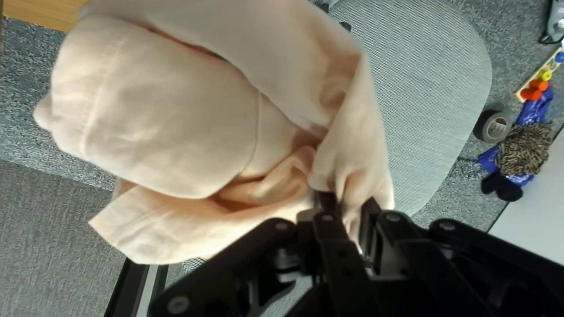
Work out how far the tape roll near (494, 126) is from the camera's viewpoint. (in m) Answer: 1.358 metres
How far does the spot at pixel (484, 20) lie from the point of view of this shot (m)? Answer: 1.203 metres
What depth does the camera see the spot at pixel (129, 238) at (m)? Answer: 0.173 metres
